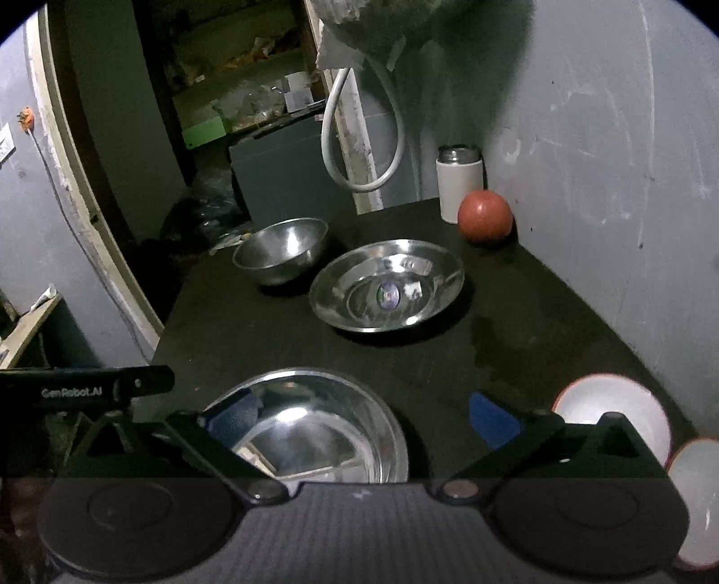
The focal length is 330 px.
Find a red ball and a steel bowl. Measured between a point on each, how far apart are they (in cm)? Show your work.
Red ball: at (485, 219), depth ≈ 36.3 cm
Steel bowl: at (393, 285), depth ≈ 36.3 cm
Difference across the image ≈ 13.5 cm
Depth difference = 36.3 - 36.3 = 0.0 cm
Straight-line distance = √(difference across the image² + depth difference²) = √(13.5² + 0.0²) = 13.5 cm
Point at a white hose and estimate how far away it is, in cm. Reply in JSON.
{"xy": [383, 76], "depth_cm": 50.3}
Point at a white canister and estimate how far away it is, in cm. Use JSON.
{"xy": [460, 171], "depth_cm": 40.4}
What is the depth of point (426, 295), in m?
0.335
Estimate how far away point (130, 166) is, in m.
1.375
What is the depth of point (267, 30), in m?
1.308
